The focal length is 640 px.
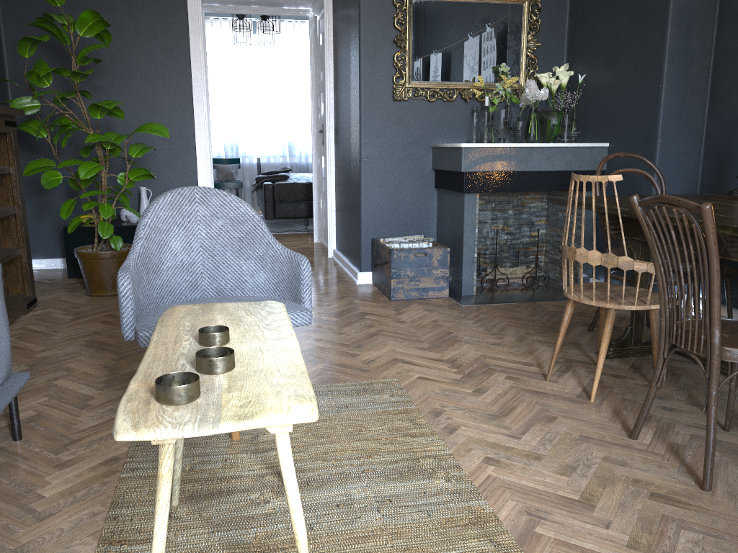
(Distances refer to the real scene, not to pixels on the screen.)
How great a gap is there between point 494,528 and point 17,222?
3320 millimetres

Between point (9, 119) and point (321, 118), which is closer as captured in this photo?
point (9, 119)

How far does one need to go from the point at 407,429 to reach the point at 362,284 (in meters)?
2.38

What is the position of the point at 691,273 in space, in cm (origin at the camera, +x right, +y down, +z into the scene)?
(167, -7, 331)

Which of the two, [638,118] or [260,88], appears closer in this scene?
[638,118]

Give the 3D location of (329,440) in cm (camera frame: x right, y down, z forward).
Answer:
(-13, 51, 211)

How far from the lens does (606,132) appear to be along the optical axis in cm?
411

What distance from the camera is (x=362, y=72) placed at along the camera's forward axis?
4.27 metres

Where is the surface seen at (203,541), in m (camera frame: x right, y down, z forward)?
(-0.41, 0.63, 1.57)

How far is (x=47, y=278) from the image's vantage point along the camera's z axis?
4.77 meters

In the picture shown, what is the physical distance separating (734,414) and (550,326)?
1.21 metres

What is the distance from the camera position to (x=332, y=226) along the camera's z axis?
556cm

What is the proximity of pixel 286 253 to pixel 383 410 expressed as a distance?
2.22 feet

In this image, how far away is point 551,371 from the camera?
2636 millimetres

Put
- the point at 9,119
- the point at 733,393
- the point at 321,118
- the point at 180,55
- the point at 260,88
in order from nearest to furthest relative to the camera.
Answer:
the point at 733,393, the point at 9,119, the point at 180,55, the point at 321,118, the point at 260,88

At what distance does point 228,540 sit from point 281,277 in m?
1.01

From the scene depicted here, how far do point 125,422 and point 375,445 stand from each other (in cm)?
121

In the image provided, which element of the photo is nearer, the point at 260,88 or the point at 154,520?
the point at 154,520

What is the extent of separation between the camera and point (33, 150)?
16.3ft

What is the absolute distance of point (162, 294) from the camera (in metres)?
2.26

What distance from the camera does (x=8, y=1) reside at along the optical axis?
15.5 feet

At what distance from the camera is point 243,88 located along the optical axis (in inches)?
375

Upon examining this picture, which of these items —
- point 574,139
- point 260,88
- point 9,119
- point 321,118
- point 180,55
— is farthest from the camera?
point 260,88
